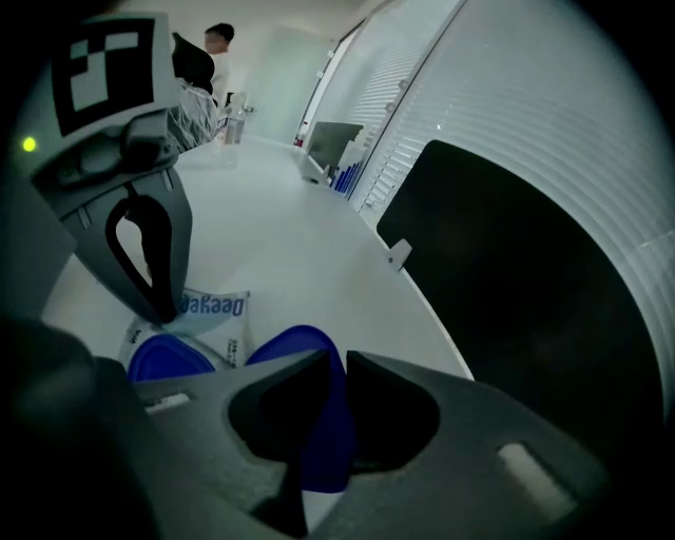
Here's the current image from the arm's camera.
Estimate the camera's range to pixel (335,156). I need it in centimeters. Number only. 59.7
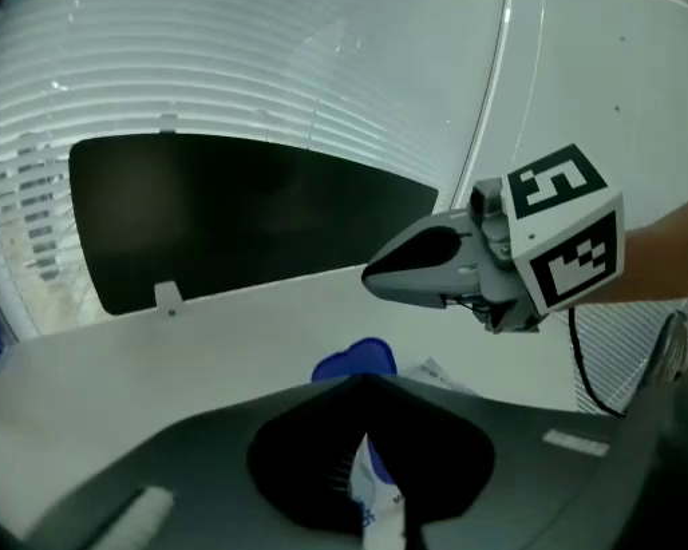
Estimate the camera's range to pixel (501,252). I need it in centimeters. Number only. 9.8
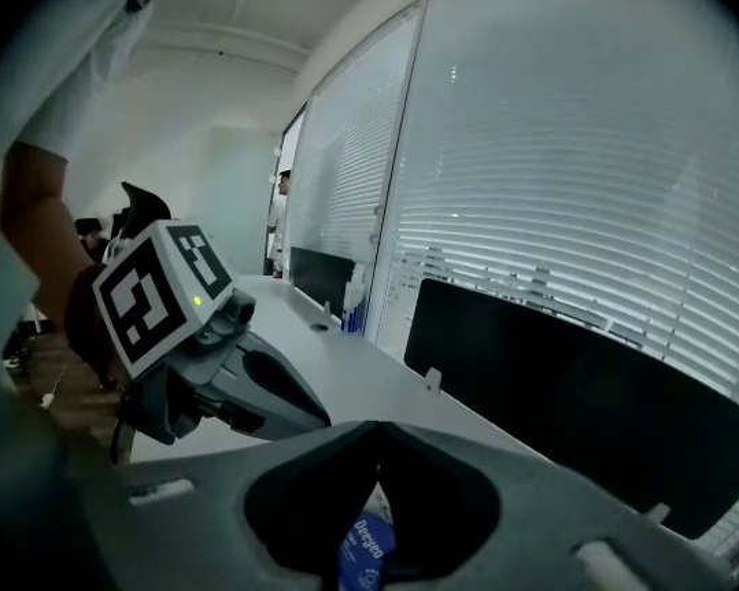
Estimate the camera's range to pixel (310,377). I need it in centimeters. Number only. 43.7
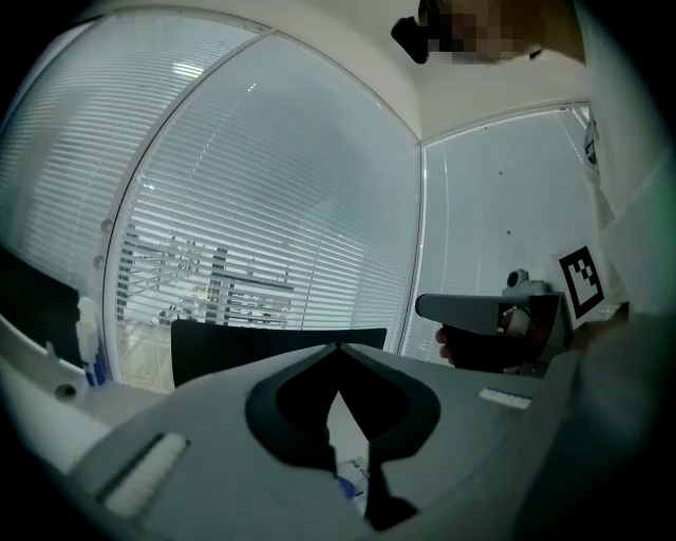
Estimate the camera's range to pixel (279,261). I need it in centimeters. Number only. 43.9
